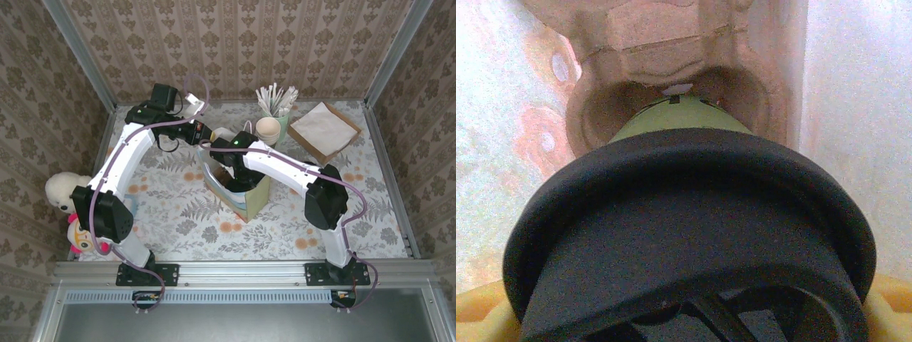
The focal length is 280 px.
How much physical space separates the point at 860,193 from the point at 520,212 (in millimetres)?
267

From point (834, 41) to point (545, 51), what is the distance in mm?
167

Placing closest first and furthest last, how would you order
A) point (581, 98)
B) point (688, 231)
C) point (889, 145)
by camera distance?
point (688, 231) → point (581, 98) → point (889, 145)

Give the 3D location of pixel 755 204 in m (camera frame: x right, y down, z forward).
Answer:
(0.014, 0.007, 0.057)

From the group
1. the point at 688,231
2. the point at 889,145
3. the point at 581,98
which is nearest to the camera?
the point at 688,231

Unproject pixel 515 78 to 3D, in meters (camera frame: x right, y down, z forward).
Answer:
(-0.099, -0.054, 0.160)

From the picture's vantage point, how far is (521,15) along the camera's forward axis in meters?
0.14

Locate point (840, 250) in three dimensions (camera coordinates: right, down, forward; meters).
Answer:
(0.040, 0.021, 0.072)

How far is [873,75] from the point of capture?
0.17 meters

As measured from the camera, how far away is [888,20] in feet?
0.52

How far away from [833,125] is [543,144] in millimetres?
196

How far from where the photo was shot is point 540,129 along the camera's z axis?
0.18 metres

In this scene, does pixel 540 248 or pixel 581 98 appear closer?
pixel 540 248

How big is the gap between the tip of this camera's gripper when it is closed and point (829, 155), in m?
0.16

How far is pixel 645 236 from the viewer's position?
50 mm

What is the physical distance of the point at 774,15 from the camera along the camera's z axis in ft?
0.50

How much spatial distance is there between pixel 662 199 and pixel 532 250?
35 millimetres

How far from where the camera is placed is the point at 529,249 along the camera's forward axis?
64mm

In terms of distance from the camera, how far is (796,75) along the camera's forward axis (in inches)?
6.70

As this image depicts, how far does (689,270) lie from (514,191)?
198 millimetres

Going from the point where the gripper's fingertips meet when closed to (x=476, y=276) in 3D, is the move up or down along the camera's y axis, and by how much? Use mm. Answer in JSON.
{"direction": "down", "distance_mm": 55}

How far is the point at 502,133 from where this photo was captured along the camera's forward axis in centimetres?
17.6

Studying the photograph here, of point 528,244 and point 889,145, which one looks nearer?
point 528,244

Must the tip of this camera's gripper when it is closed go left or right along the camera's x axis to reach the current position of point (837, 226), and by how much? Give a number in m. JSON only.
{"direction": "right", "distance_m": 0.036}

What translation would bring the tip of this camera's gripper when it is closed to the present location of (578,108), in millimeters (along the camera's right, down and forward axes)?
(-55, -67, 47)

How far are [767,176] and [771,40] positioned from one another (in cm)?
12.6
